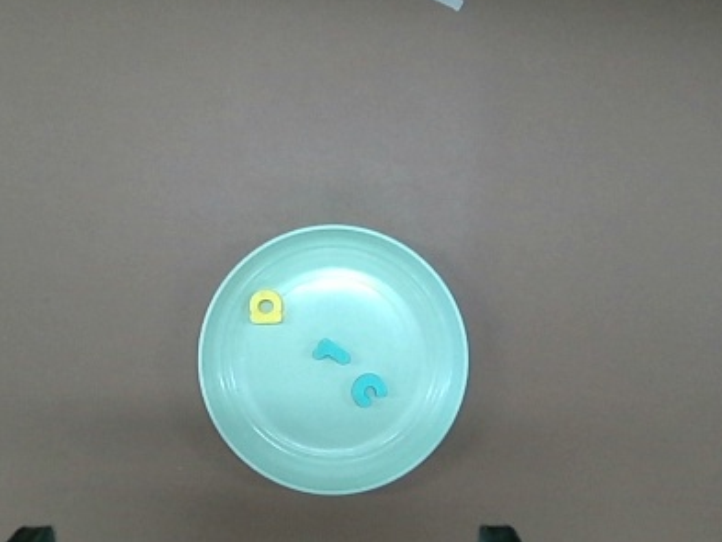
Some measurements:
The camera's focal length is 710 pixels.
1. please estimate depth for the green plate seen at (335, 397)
~53.9 cm
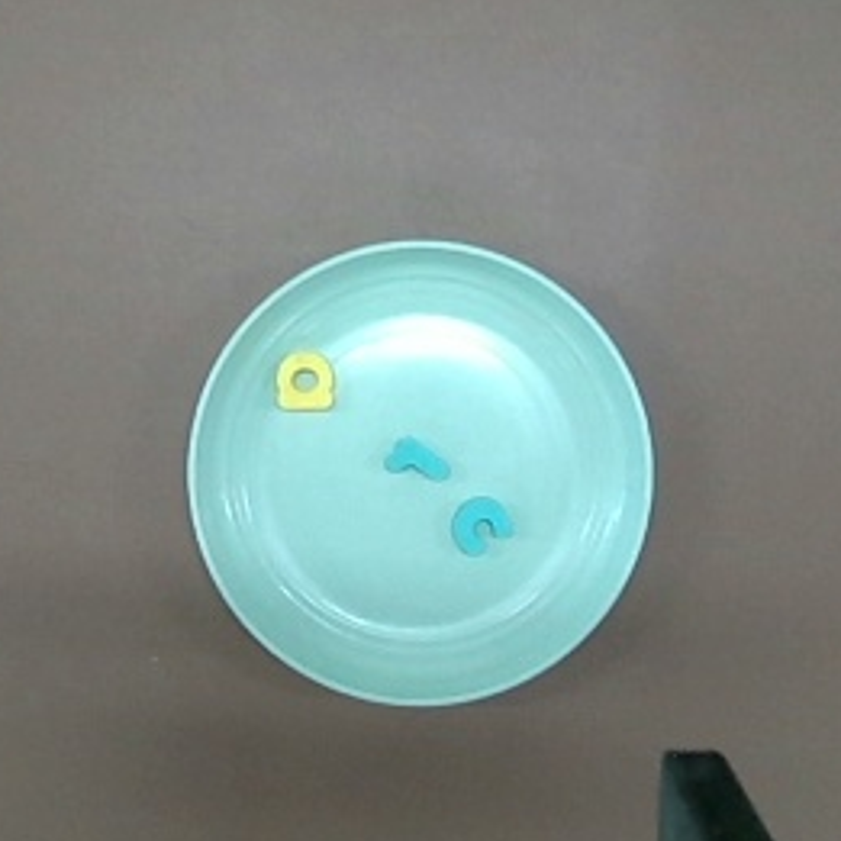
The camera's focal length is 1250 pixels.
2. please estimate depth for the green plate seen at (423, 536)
~54.9 cm
